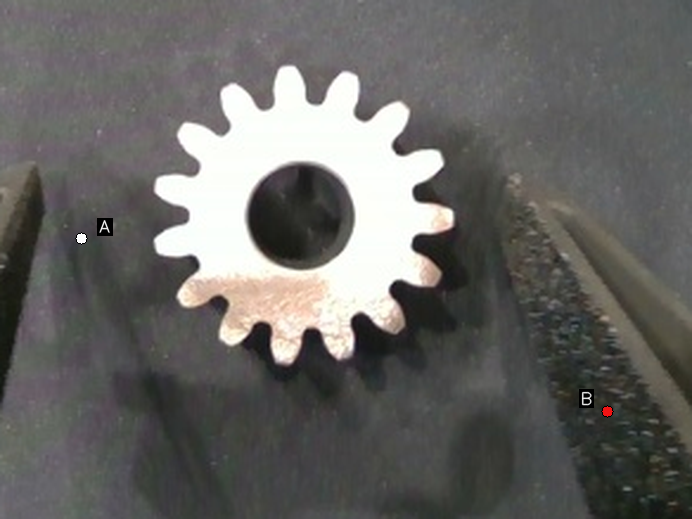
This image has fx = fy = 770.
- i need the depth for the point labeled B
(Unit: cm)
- 9.7 centimetres
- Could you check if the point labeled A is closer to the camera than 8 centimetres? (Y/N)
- N
